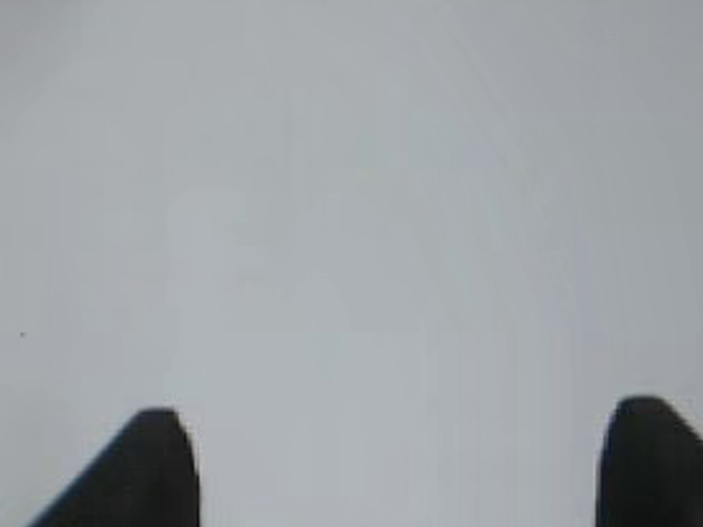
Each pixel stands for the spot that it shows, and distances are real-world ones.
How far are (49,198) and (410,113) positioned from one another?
114 millimetres

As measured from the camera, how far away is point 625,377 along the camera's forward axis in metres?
0.340

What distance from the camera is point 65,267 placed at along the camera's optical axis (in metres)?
0.373

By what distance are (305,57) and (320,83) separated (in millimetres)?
13

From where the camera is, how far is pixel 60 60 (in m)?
0.420

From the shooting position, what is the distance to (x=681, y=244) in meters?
0.363

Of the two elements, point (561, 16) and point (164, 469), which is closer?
point (164, 469)

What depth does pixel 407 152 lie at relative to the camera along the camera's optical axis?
389 millimetres

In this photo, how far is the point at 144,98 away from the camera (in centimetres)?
40.8

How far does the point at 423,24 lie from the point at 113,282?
0.137m

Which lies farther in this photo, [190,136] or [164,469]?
[190,136]

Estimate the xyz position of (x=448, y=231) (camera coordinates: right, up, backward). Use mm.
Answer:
(29, 10, -371)

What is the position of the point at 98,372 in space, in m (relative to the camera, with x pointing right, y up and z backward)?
(-0.070, -0.030, -0.352)

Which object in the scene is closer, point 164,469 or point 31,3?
point 164,469

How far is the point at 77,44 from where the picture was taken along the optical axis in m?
0.424

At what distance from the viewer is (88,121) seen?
0.404 meters

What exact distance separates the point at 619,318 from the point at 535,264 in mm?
29

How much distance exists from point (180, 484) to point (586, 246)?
0.270 metres

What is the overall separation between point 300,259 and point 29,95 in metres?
0.112

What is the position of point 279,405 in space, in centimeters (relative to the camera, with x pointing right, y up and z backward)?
(-1.9, -3.8, -34.2)

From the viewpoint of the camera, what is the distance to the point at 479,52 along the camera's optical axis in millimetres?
412
